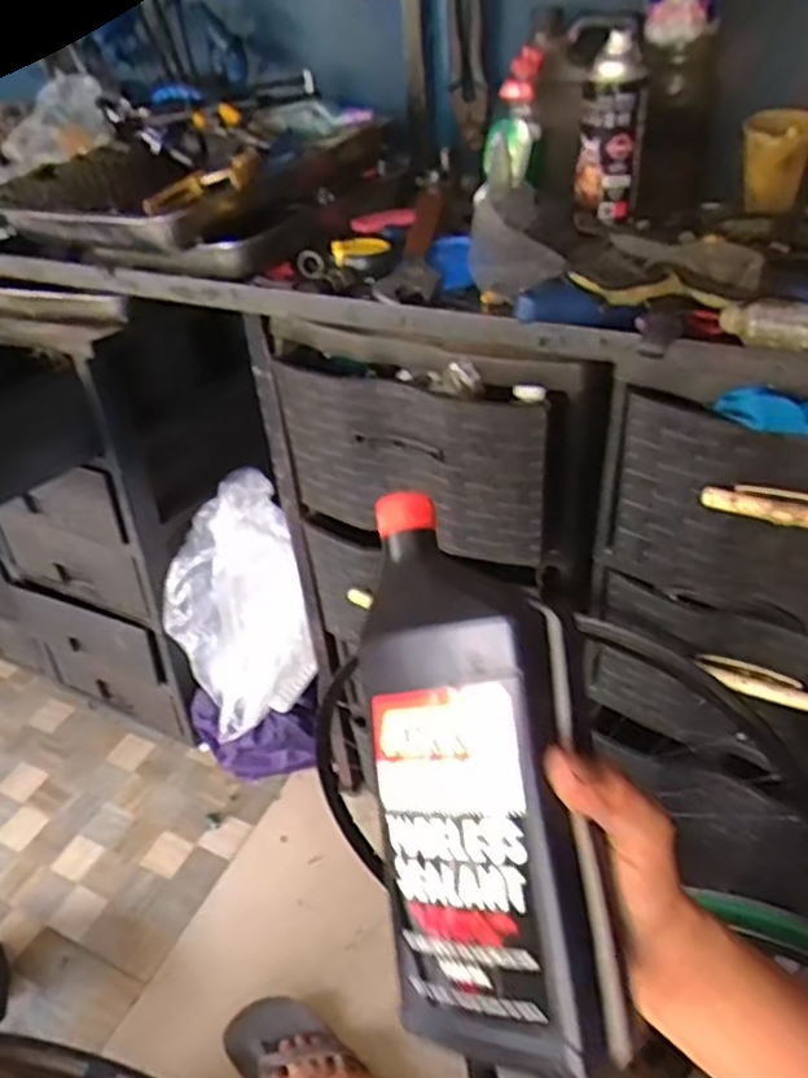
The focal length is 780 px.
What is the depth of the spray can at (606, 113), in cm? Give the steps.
Edge pixels: (622, 26), (603, 224)
Physical size ≈ 19.7 cm
Size in the image = sqrt((622 - 603)^2 + (224 - 26)^2) = 199 px
Depth = focal length * physical size / size in the image = 780 * 19.7 / 199 = 77.2 cm
